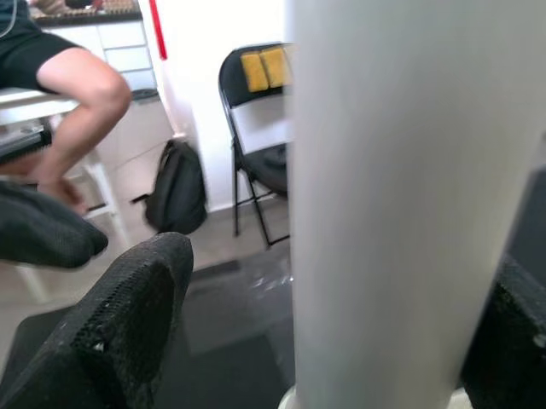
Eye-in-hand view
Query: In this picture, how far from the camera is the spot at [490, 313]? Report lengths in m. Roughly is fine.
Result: approx. 0.06 m
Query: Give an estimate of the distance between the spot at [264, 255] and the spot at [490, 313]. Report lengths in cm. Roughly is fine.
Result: approx. 24 cm
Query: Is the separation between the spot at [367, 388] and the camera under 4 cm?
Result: no
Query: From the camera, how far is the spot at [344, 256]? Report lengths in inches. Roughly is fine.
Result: approx. 2 in
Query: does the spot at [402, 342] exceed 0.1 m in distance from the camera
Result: no
